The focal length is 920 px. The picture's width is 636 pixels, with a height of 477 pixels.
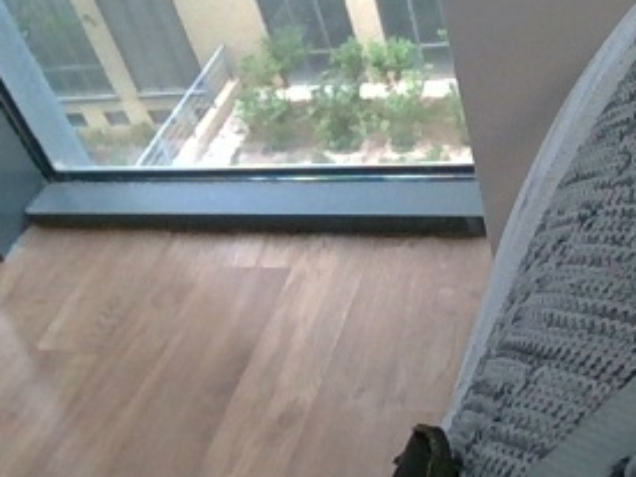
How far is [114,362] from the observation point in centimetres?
118.6

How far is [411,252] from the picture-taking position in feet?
3.90

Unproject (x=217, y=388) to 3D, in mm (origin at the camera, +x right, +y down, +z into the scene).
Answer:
(-117, 177, 1092)

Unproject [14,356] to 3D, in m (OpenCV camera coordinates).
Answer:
(-0.406, 0.159, 1.255)

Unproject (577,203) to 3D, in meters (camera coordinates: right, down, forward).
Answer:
(0.030, -0.004, 0.106)

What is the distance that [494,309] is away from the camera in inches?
5.14

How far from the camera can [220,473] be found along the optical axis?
3.250 feet

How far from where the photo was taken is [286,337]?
1.13 metres

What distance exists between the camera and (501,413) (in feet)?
0.29

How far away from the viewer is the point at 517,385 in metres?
0.09

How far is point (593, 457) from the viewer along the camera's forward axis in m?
0.08

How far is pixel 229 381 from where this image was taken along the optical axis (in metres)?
1.10
